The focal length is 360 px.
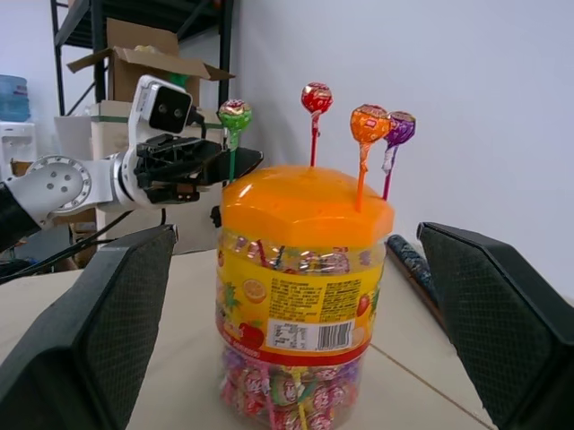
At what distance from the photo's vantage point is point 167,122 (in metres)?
0.34

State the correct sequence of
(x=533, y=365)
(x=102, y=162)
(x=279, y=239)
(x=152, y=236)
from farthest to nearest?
(x=102, y=162)
(x=279, y=239)
(x=152, y=236)
(x=533, y=365)

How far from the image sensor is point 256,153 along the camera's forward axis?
315mm

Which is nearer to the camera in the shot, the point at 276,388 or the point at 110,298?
the point at 110,298

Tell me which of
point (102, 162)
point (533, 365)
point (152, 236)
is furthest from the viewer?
point (102, 162)

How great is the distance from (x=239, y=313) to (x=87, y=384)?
0.22m

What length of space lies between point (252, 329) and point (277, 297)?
36 mm

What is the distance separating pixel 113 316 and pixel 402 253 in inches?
25.84

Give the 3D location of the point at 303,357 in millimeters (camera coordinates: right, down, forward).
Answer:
(17, 109, 265)

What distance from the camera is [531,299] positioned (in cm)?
6.1

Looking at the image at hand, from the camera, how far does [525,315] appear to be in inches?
2.38

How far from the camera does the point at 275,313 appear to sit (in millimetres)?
258

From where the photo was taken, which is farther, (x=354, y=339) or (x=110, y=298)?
(x=354, y=339)

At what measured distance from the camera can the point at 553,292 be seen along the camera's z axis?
0.06 metres

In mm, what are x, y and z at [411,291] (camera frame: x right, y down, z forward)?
(206, 124, 553)

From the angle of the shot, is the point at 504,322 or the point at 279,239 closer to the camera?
the point at 504,322

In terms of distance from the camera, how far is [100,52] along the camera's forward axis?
1008mm

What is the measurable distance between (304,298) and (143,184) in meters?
0.19

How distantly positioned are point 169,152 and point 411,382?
1.078 feet

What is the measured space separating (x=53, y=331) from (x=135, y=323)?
0.68 inches

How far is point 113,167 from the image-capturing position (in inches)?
14.07

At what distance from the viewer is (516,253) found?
0.07m

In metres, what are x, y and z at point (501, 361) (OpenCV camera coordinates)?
(0.042, 0.028, 0.066)
